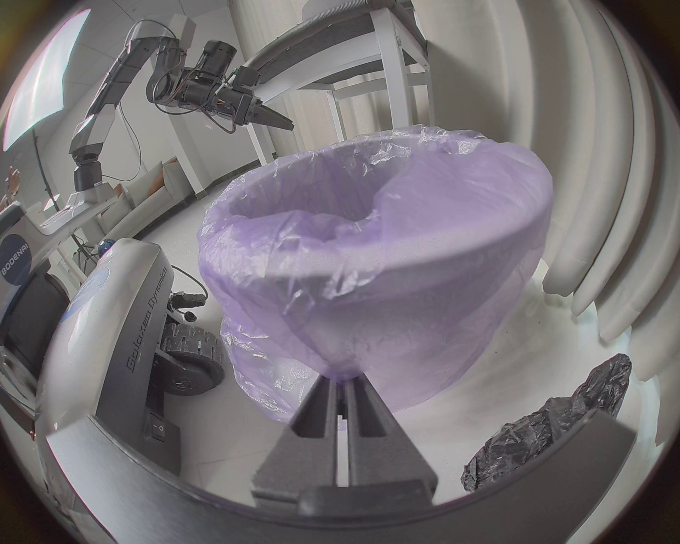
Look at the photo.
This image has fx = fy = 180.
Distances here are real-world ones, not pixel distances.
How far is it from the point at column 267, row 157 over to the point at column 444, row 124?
Around 44 cm.
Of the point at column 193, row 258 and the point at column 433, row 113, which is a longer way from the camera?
The point at column 193, row 258, by depth.
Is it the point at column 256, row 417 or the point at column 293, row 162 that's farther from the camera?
The point at column 256, row 417, it's more distant.
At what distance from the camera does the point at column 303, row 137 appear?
Depth: 103 cm.
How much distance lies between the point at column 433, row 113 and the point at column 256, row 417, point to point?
Close to 63 cm.
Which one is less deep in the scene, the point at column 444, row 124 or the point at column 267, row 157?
The point at column 444, row 124 is the nearer one.
